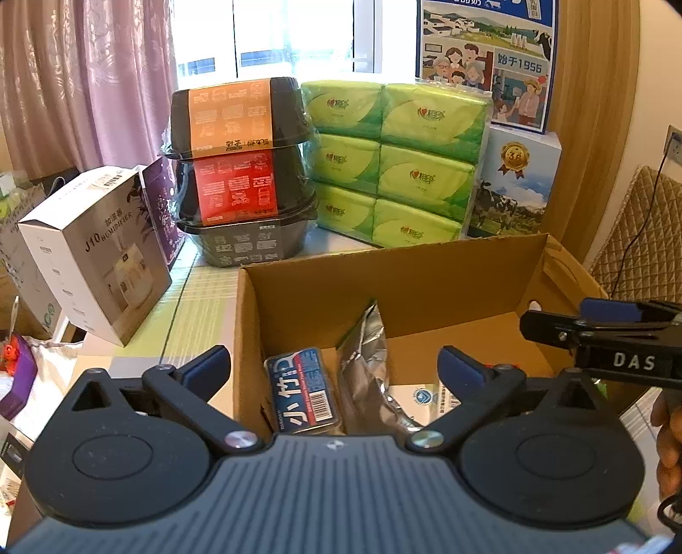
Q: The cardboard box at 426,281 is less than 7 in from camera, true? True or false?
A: false
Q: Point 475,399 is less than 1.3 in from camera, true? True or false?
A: false
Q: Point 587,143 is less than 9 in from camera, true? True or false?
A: false
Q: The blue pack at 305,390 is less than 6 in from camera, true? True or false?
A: false
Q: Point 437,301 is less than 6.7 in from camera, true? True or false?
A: false
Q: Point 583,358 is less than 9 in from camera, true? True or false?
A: true
